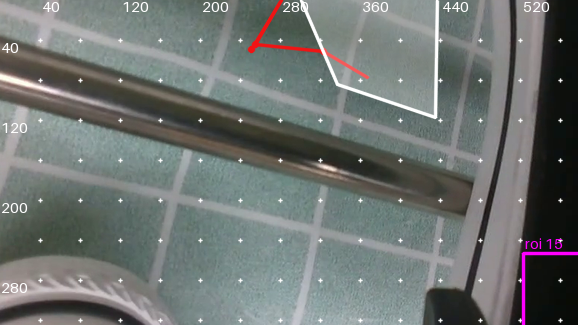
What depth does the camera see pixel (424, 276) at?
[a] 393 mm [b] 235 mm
[b]
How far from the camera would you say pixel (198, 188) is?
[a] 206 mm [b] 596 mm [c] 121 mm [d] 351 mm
[a]
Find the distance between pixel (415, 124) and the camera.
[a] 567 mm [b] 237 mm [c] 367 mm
[b]
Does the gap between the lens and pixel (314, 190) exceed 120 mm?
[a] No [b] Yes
[b]
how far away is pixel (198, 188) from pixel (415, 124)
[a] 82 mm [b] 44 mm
[a]
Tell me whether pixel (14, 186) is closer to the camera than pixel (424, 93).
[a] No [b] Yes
[b]
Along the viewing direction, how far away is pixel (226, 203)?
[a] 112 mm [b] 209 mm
[b]
